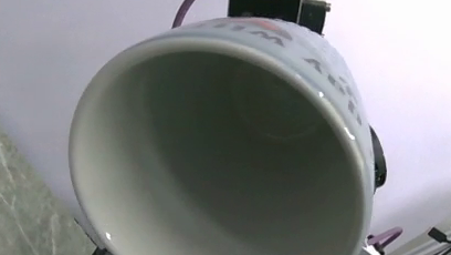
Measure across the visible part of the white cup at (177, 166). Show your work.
True span ≈ 6.5 cm
Opposite edges: (71, 166), (373, 166)
Span in pixels = 373 - 71 = 302 px
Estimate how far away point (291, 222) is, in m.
0.122
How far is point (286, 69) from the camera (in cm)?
7.6
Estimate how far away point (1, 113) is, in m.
0.681
